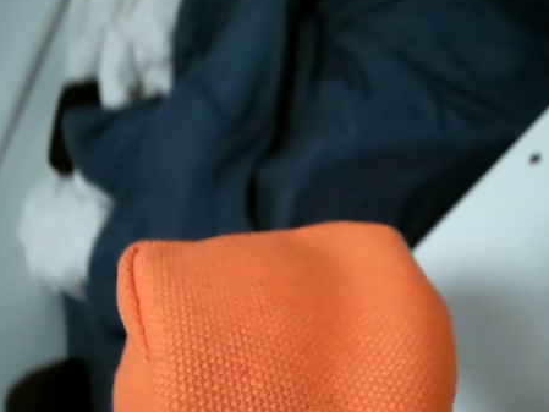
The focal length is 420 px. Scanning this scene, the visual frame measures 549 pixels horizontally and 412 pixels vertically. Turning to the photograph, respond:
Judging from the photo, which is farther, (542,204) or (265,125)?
(265,125)

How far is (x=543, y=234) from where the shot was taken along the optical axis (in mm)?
267

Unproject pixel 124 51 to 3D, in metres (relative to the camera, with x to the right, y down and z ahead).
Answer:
(-0.257, -0.265, 0.768)

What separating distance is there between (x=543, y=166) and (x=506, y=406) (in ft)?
0.526

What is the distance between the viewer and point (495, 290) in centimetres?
27.9

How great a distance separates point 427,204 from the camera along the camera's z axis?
39.0cm

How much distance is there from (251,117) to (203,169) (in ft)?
0.302

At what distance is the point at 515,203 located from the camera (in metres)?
0.287

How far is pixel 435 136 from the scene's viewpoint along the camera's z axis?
1.260ft

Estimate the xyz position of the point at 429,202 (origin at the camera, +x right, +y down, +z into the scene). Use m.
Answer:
(0.145, -0.004, 0.389)

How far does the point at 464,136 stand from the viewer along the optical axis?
1.214 ft

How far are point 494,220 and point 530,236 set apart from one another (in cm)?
2.8

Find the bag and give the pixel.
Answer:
(286, 378)

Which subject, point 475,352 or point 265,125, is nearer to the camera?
point 475,352

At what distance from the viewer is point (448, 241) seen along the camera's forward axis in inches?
12.52

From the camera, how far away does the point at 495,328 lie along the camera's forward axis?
27.2 centimetres

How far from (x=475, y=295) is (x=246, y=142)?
344 mm

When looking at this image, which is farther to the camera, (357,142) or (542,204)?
(357,142)
